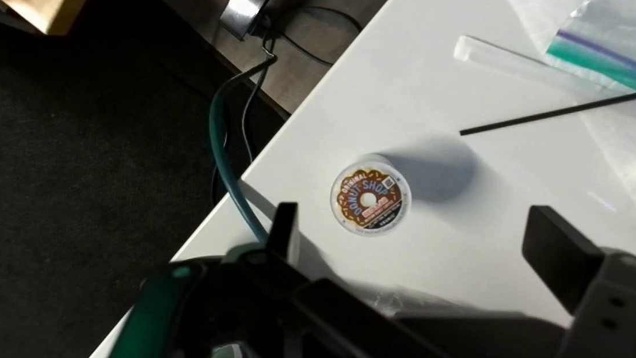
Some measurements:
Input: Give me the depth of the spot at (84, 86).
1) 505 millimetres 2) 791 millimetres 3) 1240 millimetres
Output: 3)
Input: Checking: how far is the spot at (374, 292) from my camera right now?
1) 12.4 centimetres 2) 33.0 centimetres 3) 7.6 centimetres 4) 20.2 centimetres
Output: 2)
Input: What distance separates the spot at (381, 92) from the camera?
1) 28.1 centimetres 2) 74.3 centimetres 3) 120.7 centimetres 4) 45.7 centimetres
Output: 1)
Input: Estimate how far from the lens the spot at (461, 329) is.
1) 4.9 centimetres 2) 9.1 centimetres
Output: 2)
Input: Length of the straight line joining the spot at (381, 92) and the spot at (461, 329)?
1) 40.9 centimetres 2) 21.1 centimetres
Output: 2)
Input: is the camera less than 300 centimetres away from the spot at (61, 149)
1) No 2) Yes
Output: 2)
